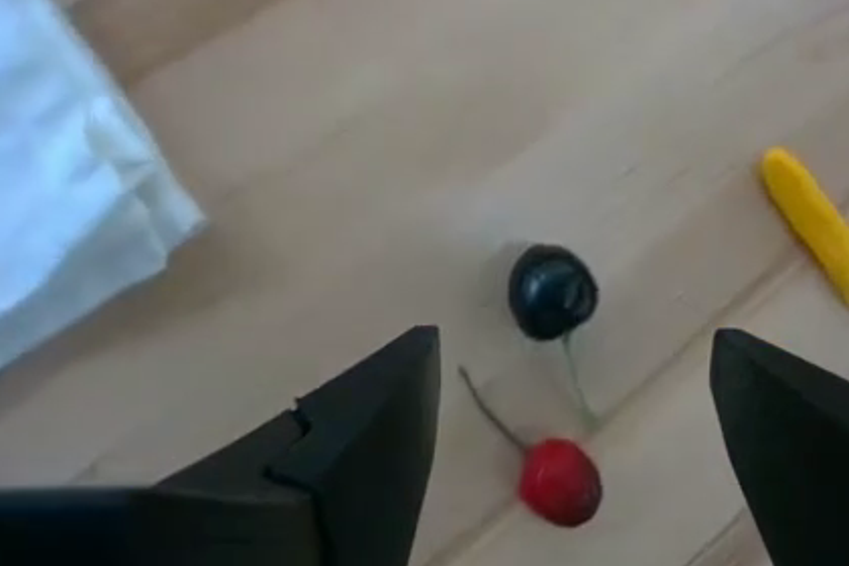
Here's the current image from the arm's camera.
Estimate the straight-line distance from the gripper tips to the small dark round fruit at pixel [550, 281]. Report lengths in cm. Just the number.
5.6
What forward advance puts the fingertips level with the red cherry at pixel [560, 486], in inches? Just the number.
1.5
